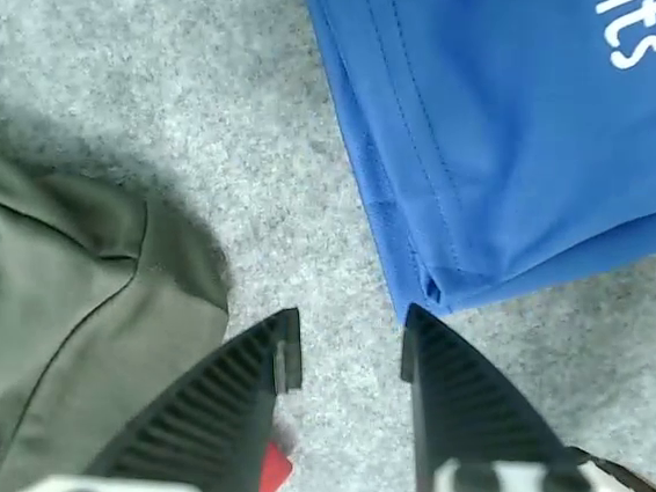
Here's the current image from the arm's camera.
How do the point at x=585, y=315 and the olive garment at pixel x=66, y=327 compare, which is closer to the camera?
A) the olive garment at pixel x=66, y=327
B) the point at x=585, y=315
A
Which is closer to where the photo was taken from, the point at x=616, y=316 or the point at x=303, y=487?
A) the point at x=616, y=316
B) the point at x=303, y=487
A
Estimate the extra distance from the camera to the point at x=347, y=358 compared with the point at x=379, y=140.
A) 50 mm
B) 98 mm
A
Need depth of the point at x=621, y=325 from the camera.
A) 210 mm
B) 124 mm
A
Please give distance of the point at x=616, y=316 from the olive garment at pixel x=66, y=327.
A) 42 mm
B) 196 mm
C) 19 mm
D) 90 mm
B
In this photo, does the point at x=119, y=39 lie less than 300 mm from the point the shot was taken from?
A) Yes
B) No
A
